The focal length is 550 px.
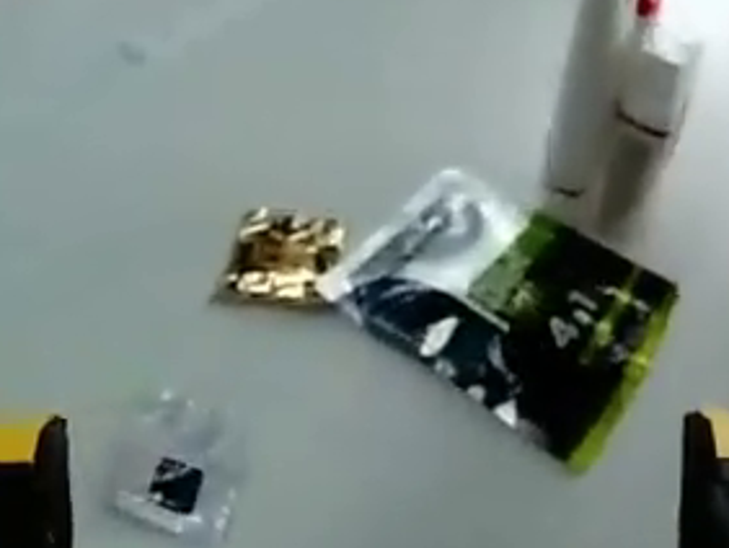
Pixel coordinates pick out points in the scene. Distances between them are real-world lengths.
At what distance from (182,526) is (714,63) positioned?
1.731 ft

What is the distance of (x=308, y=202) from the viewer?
1.060 ft

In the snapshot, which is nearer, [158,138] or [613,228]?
[613,228]

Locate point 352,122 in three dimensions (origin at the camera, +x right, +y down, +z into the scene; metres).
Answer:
(-0.008, -0.104, 0.368)

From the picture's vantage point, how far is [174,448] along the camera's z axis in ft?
0.767

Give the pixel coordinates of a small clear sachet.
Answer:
(179, 471)

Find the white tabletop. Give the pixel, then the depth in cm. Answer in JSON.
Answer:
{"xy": [45, 171], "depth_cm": 35.9}

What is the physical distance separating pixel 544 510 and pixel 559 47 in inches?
14.49

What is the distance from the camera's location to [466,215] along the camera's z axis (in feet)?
1.010

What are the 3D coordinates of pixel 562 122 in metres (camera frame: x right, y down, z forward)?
(0.096, -0.070, 0.244)

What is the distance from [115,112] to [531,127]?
1.063 feet

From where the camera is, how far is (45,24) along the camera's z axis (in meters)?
0.536

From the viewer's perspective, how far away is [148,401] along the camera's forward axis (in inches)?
9.77

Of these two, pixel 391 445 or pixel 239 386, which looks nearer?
pixel 391 445

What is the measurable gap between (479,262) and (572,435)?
0.104 metres

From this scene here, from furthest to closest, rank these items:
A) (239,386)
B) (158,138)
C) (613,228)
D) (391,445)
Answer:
(158,138), (613,228), (239,386), (391,445)

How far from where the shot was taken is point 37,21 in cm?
54.5

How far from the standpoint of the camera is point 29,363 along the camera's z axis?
26.1 centimetres

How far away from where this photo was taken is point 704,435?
9.4 cm
